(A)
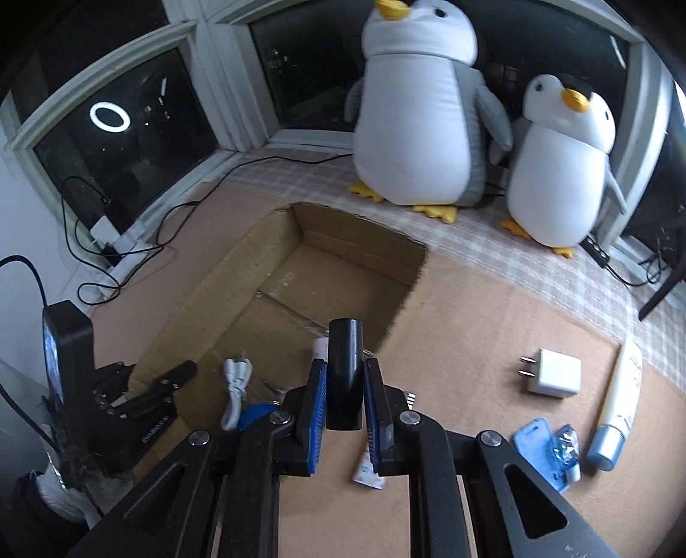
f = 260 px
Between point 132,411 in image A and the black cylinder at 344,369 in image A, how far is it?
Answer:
17 cm
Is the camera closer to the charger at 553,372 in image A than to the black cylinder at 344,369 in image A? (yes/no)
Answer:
no
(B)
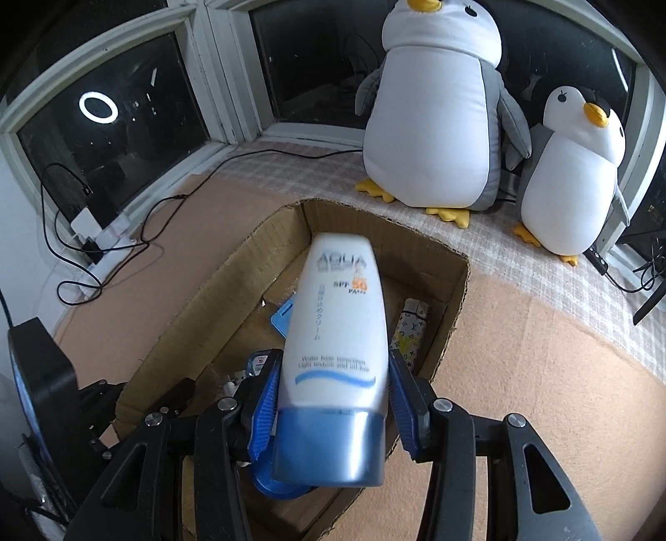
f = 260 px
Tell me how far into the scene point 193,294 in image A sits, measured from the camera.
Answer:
22 cm
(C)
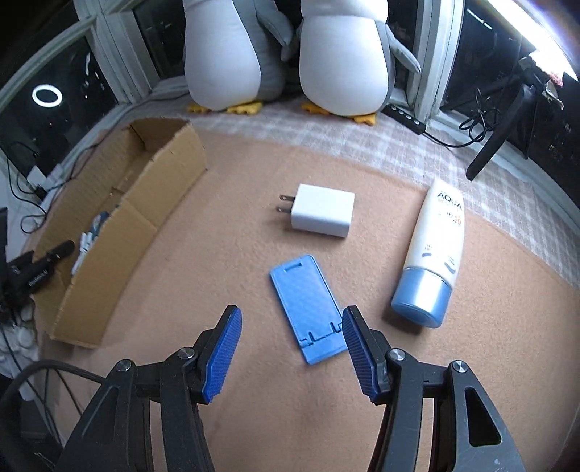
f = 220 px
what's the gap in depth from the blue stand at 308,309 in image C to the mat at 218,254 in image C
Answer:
3 cm
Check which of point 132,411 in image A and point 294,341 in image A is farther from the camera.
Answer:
point 294,341 in image A
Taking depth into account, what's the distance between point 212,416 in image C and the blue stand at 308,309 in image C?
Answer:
12 cm
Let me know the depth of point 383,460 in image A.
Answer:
6 cm
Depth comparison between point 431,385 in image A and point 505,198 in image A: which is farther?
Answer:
point 505,198 in image A
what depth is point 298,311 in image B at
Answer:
12 cm
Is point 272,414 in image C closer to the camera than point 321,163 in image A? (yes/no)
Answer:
yes
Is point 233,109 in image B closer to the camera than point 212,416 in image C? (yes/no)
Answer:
no
